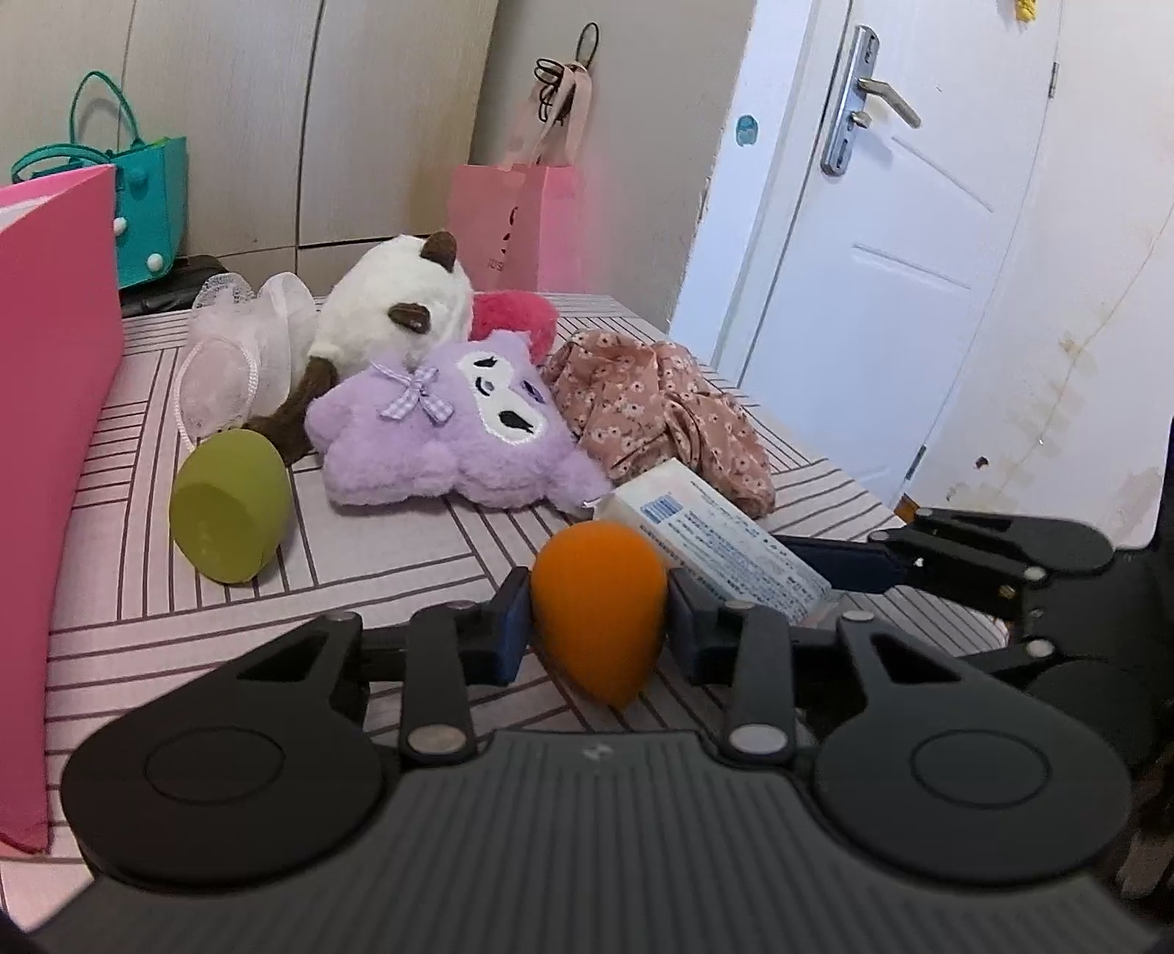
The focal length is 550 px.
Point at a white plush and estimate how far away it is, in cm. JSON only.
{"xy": [397, 316], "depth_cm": 21.4}
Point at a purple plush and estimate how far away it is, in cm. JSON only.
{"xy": [456, 441], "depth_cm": 18.9}
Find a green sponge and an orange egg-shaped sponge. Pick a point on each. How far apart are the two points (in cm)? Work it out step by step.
Green sponge: at (228, 507), depth ≈ 13.1 cm
Orange egg-shaped sponge: at (599, 610), depth ≈ 13.3 cm
Offset in the image plane ≈ 10.9 cm
Depth offset = 13.3 − 13.1 = 0.2 cm
Distance = √(offset in the image plane² + depth offset²) = √(10.9² + 0.2²) = 10.9 cm
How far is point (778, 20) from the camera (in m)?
0.44
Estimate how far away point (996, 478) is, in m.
1.12
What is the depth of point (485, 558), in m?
0.18
